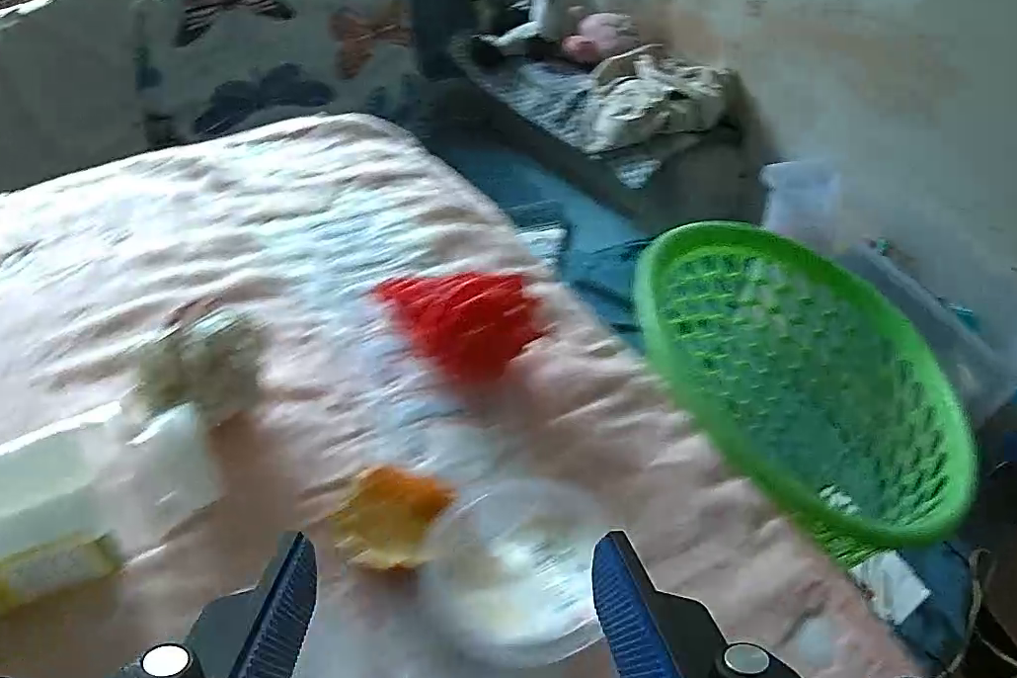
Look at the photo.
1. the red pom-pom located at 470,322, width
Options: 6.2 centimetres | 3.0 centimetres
6.2 centimetres
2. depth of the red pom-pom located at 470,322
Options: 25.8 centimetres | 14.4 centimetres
25.8 centimetres
